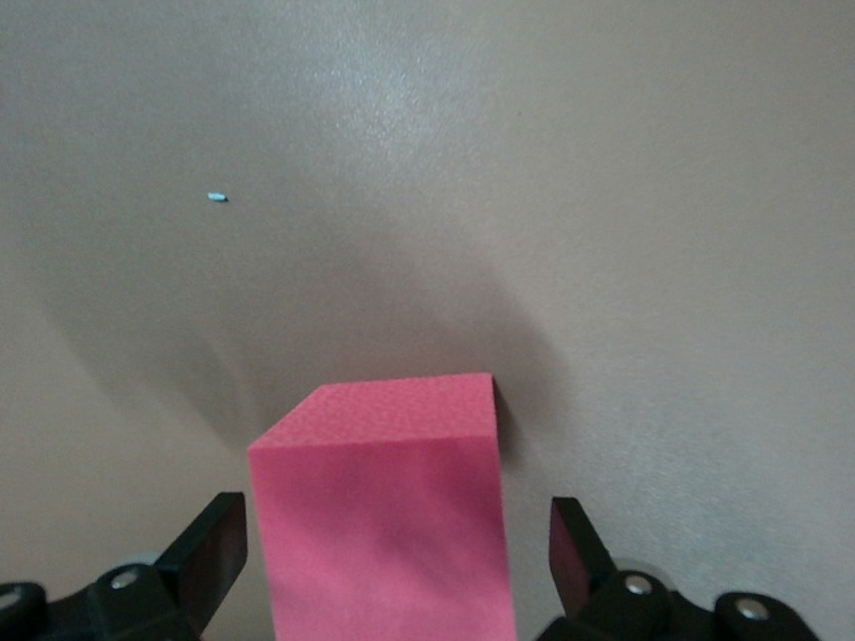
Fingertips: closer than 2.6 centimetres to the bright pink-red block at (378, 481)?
No

